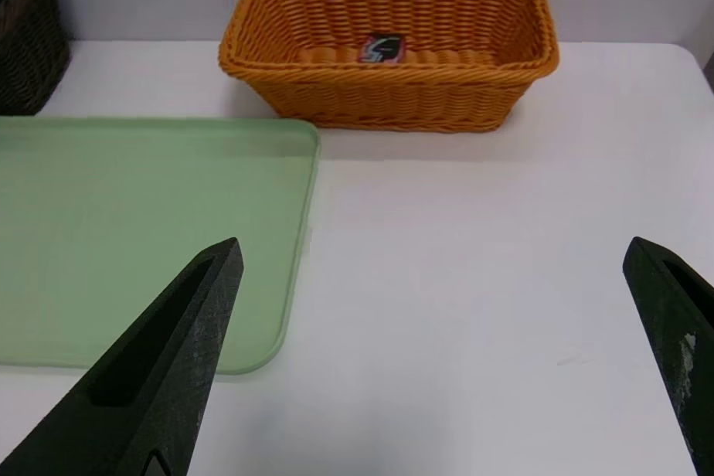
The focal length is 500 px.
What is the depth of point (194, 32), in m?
0.60
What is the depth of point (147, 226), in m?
0.43
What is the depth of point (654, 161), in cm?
46.1
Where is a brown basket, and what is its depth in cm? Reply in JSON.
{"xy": [481, 45], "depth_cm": 55.0}
